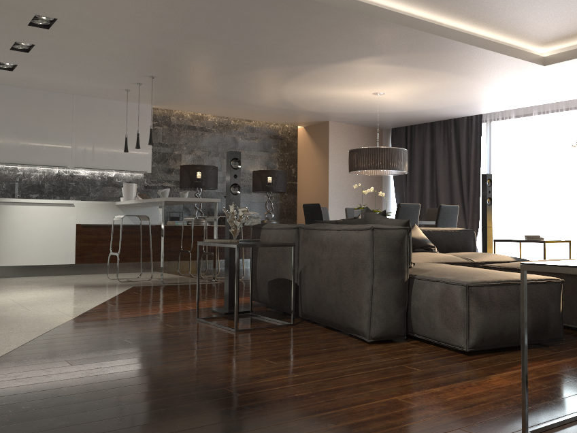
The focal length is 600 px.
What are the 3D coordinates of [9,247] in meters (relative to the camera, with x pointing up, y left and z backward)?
(-0.38, 3.50, -7.83)

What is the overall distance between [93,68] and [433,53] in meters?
3.92

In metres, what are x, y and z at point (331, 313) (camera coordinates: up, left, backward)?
(-0.62, -0.27, -3.83)

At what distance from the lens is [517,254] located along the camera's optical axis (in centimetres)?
931

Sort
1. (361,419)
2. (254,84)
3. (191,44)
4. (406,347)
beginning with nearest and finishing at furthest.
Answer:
(361,419) → (406,347) → (191,44) → (254,84)

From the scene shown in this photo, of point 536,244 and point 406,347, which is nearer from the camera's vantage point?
point 406,347

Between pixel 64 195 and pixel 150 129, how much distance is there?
7.29 feet

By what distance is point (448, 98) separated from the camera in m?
8.26

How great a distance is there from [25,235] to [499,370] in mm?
6741

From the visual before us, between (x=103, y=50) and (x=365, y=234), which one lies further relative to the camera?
(x=103, y=50)

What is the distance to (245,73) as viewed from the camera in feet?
23.5

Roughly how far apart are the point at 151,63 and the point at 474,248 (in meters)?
4.10

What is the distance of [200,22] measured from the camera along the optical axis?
539 cm

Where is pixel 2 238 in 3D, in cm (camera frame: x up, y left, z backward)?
(-27, 357, -779)

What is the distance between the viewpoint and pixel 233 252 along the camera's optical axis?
4.77 m

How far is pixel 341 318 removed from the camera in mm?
3713

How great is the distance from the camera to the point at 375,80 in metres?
7.35

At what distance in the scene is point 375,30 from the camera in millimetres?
5454

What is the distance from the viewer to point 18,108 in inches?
323

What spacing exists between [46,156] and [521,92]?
651cm

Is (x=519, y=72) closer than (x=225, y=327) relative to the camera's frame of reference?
No

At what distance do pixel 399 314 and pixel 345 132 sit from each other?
731 centimetres

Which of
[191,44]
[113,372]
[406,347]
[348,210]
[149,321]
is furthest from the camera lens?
[348,210]
